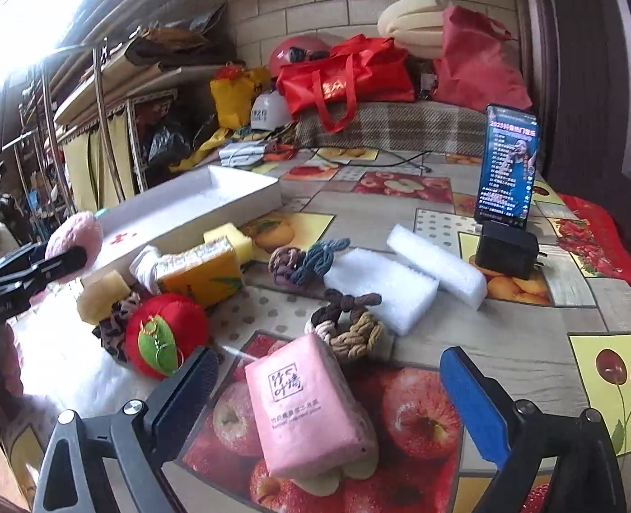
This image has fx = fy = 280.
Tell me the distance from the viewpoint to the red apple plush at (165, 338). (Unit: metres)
~0.159 metres
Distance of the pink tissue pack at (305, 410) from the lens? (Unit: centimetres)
~11.9 centimetres
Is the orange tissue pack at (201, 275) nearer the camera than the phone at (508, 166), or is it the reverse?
The orange tissue pack
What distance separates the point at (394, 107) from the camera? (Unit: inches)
~26.6 inches
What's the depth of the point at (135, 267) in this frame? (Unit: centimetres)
~26.0 centimetres
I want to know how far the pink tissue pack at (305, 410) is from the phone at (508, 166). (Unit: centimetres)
~34.3 centimetres
